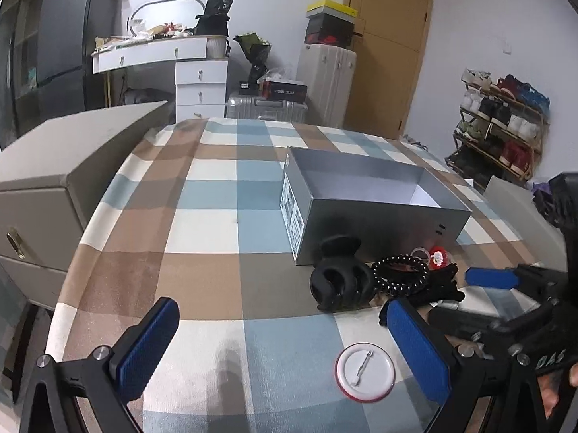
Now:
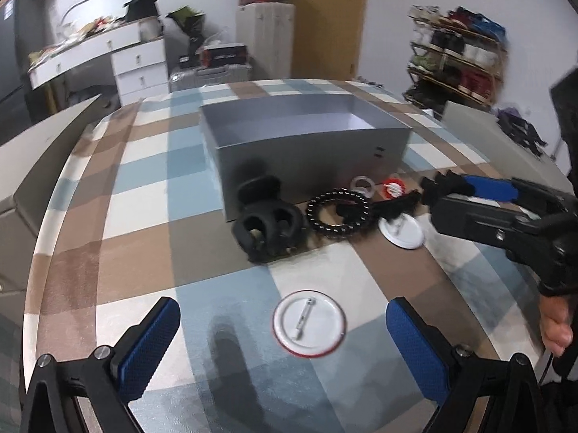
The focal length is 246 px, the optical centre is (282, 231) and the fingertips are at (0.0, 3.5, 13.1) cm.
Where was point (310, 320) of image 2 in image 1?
[367, 370]
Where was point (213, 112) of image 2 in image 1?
[296, 157]
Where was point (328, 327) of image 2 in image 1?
[381, 378]
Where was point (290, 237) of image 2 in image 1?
[363, 295]
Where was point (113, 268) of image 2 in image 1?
[174, 285]
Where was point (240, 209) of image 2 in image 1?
[315, 258]
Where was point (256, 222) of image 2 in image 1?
[333, 274]
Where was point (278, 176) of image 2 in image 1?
[360, 237]
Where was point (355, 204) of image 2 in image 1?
[416, 271]
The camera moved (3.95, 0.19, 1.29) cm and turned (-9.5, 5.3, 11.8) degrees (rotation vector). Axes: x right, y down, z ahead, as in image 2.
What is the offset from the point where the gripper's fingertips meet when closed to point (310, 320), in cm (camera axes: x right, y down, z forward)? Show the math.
Same point in image 1: (367, 370)
Lens distortion: too large to triangulate
Depth by eye ≈ 13.7 cm
Right of the camera ≈ 1.6 cm
Down from the camera ≈ 5.3 cm
Offset = (right, down, depth) - fingertips = (1.6, 5.3, 13.7) - (0.0, 3.5, 13.1) = (1.6, 1.8, 0.6) cm
Between the fingers? no
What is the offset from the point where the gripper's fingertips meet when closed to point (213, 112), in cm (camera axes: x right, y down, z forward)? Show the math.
Same point in image 1: (296, 157)
Lens distortion: too large to triangulate
Depth by eye ≈ 20.9 cm
Right of the camera ≈ -6.7 cm
Down from the camera ≈ -11.4 cm
Offset = (right, down, depth) - fingertips = (-6.7, -11.4, 20.9) - (0.0, 3.5, 13.1) = (-6.7, -14.9, 7.8) cm
Between the fingers? no
